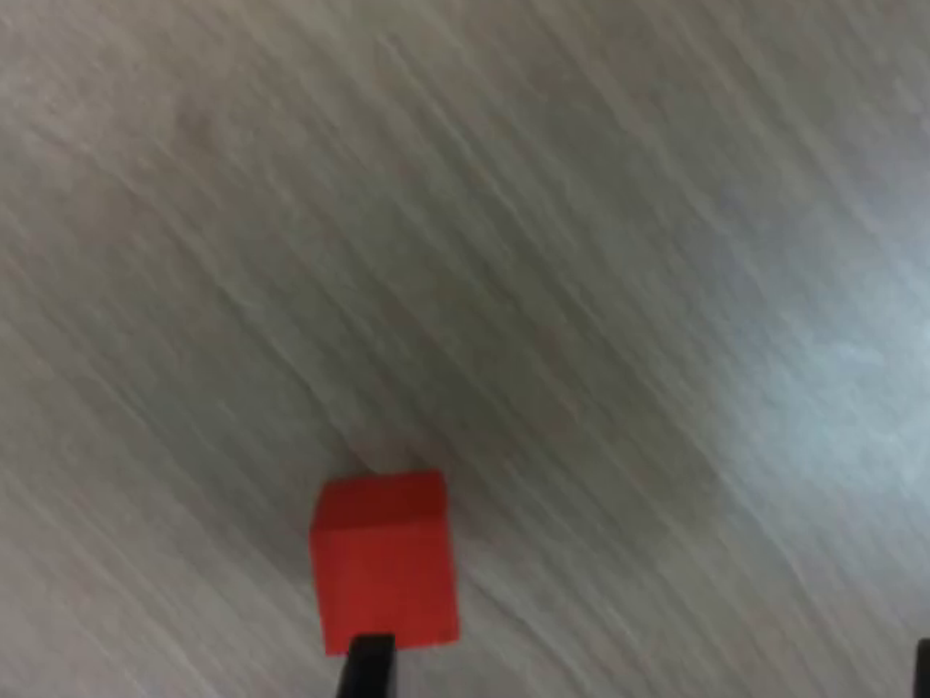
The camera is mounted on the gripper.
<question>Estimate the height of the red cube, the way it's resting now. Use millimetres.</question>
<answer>25</answer>
